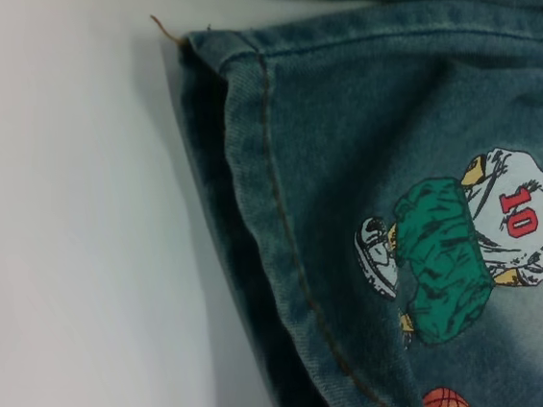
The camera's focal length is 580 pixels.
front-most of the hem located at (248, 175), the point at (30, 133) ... the point at (30, 133)
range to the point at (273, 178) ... 7.3 inches
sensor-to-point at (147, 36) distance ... 6.9 inches
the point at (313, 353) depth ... 6.9 inches
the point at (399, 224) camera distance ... 8.5 inches
